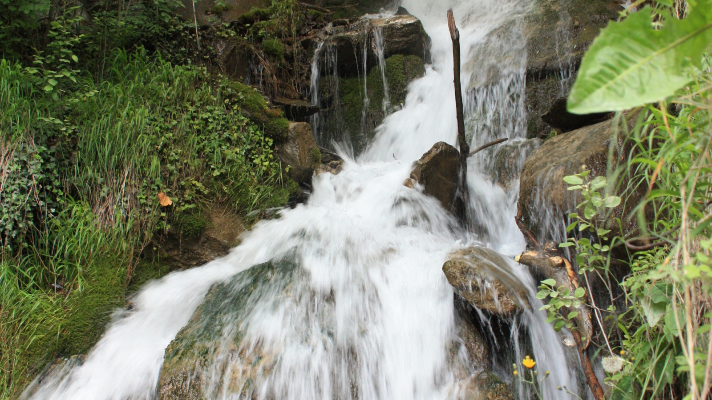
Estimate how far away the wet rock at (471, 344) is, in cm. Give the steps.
Endpoints: (461, 318), (485, 369)
Physical size ≈ 35.6 cm
Size in the image = √((485 - 461)² + (369 - 318)²) = 56 px
Focal length ≈ 370 px
Distance from the camera = focal length × physical size / size in the image = 370 × 35.6 / 56 = 235.2 cm
